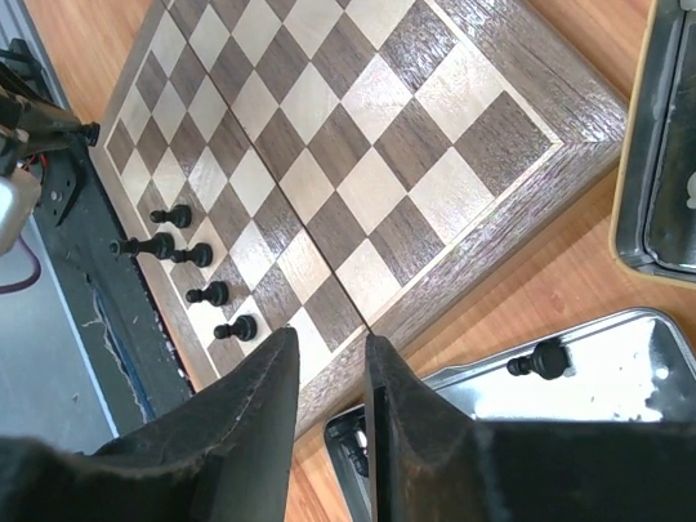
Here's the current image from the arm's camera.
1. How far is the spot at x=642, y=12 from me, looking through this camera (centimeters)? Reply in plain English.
The spot at x=642, y=12 sits 20.9 cm from the camera.
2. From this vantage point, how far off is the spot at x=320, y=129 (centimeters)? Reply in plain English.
The range from the camera to the spot at x=320, y=129 is 28.2 cm.
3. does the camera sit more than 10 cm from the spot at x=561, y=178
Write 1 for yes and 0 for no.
1
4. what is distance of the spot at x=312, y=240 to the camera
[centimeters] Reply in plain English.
The distance between the lens and the spot at x=312, y=240 is 28.9 cm.
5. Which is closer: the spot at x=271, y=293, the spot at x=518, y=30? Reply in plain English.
In this photo, of the spot at x=271, y=293 and the spot at x=518, y=30, the one closer to the camera is the spot at x=518, y=30.
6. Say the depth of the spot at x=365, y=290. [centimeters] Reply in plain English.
The spot at x=365, y=290 sits 26.8 cm from the camera.
